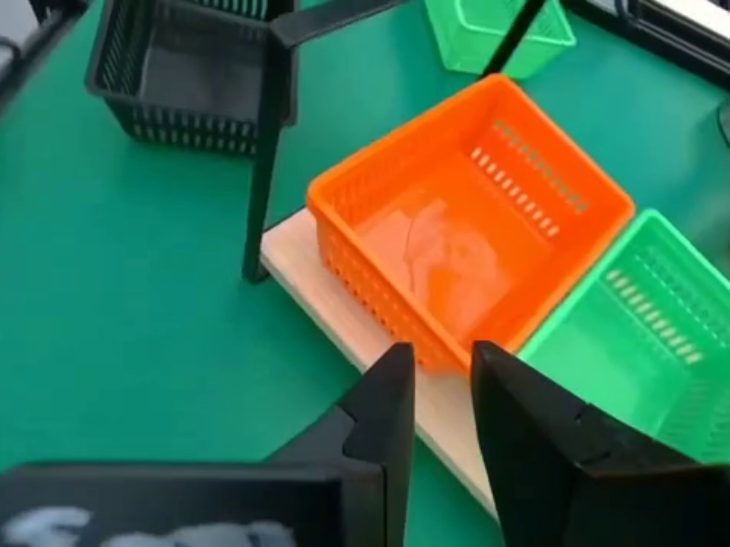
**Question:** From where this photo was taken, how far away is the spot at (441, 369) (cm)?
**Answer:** The camera is 22.7 centimeters from the spot at (441, 369).

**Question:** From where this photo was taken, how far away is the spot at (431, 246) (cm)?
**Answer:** The camera is 27.8 centimeters from the spot at (431, 246).

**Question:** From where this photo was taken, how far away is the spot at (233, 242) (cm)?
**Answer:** The camera is 30.9 centimeters from the spot at (233, 242).

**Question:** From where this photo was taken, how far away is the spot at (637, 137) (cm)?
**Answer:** The camera is 46.5 centimeters from the spot at (637, 137).

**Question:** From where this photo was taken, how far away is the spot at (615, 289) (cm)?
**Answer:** The camera is 29.0 centimeters from the spot at (615, 289).

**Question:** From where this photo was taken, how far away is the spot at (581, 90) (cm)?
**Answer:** The camera is 47.2 centimeters from the spot at (581, 90).

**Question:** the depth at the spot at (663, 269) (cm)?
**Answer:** It's roughly 26.6 centimeters from the lens.

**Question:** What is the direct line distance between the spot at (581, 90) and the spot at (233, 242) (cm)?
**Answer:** About 37.1 centimeters apart.

